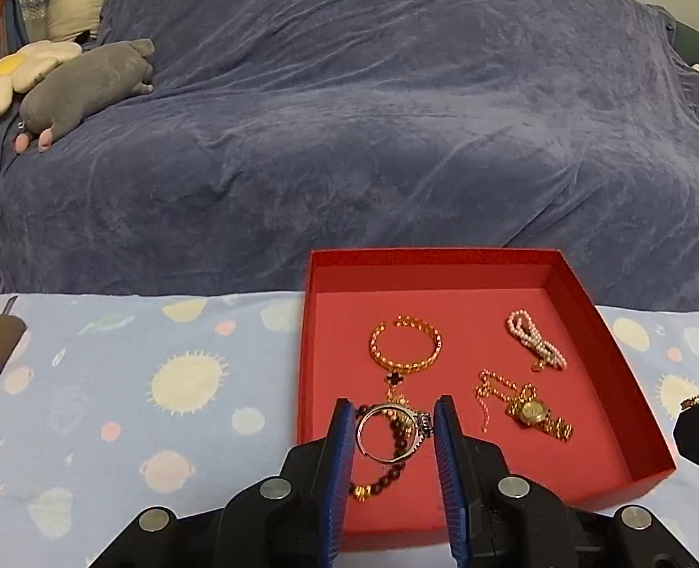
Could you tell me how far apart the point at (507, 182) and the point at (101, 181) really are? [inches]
Close to 32.7 inches.

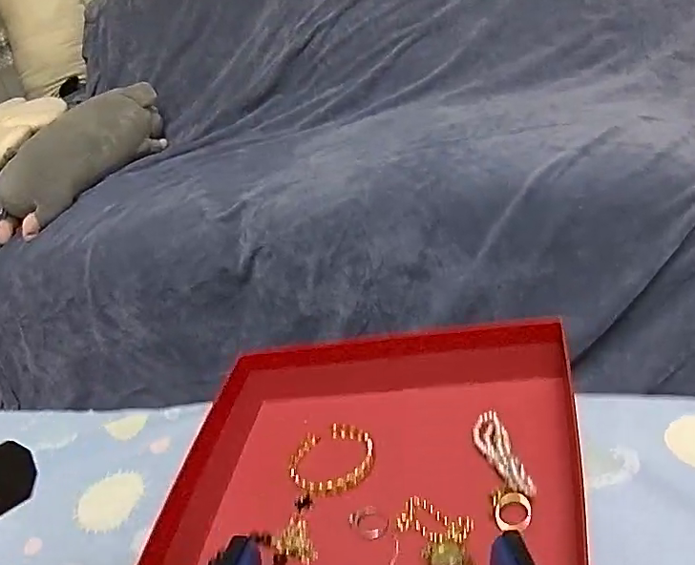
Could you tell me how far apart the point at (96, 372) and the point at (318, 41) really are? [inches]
Close to 31.3 inches.

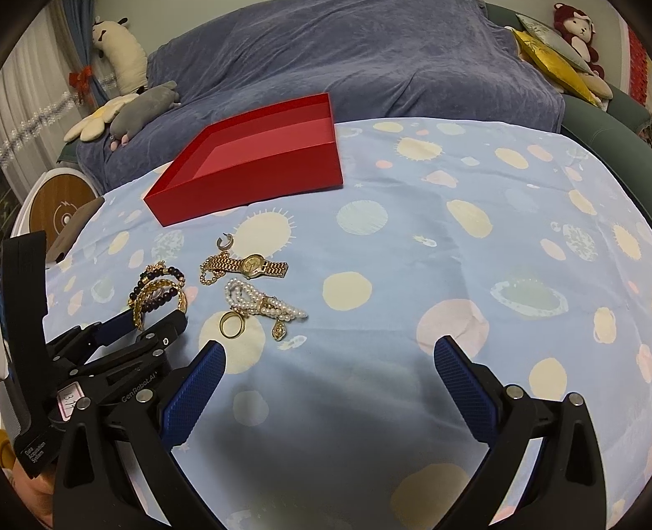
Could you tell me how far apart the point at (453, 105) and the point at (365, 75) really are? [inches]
Close to 12.2 inches.

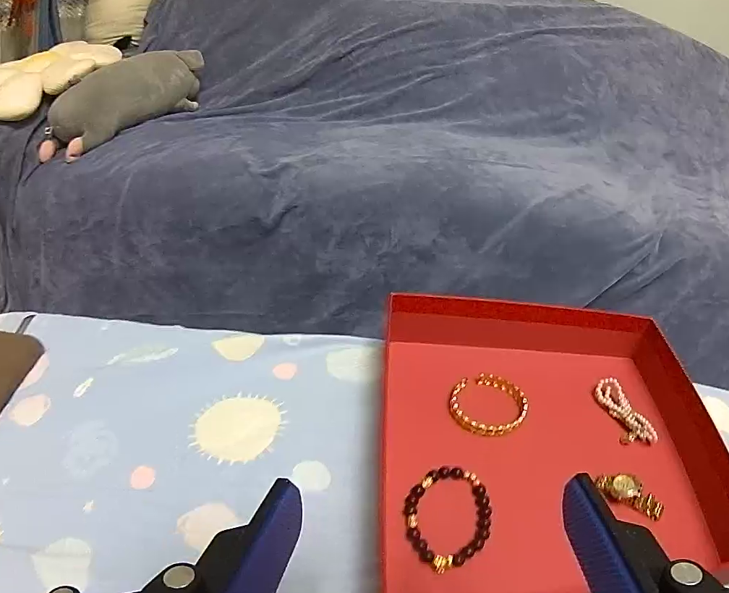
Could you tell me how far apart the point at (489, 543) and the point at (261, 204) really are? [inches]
Close to 26.3 inches.

